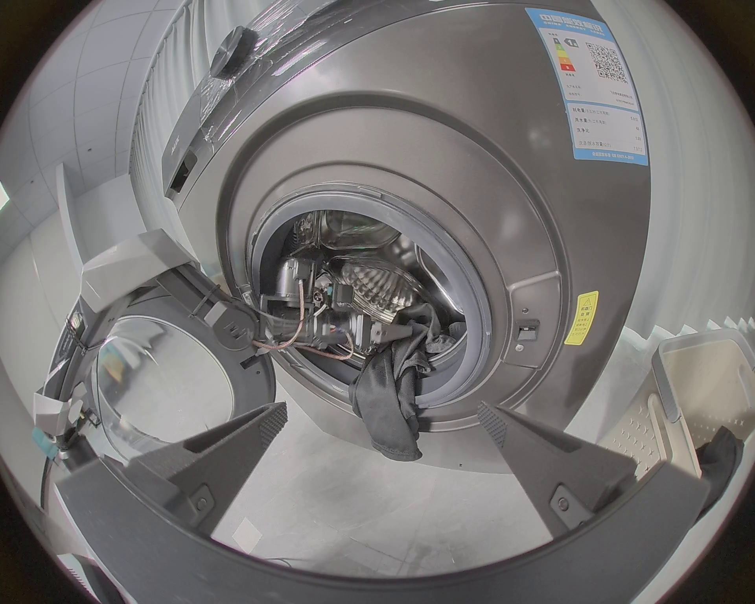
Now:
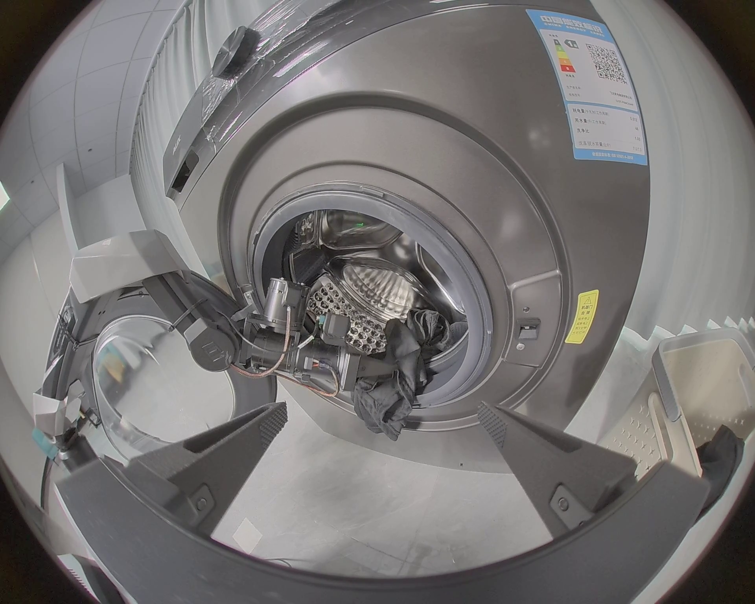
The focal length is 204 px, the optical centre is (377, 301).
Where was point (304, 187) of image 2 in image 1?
[302, 187]
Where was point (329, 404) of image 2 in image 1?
[328, 404]
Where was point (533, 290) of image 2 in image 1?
[532, 291]
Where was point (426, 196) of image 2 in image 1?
[424, 197]
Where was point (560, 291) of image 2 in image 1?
[560, 293]
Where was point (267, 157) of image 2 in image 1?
[266, 157]
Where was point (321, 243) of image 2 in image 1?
[320, 243]
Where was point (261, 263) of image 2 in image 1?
[259, 263]
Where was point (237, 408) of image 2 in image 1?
[236, 409]
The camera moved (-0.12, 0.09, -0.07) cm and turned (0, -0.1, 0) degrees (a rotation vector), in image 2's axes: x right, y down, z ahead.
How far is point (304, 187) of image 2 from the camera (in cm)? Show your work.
In image 1: (302, 187)
Lens distortion: too large to triangulate
Estimated depth ≈ 16.6 cm
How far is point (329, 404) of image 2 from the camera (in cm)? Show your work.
In image 1: (328, 404)
Lens distortion: too large to triangulate
Estimated depth ≈ 39.4 cm
